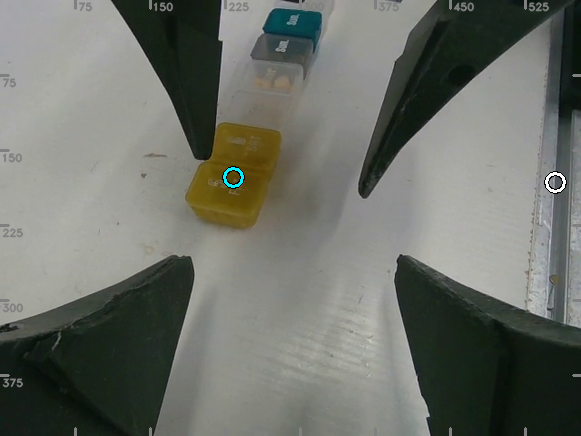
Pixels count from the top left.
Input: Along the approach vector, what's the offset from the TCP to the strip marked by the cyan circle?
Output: approx. 6.1cm
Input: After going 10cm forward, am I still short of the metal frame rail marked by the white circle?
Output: no
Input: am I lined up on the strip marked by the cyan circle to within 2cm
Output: no
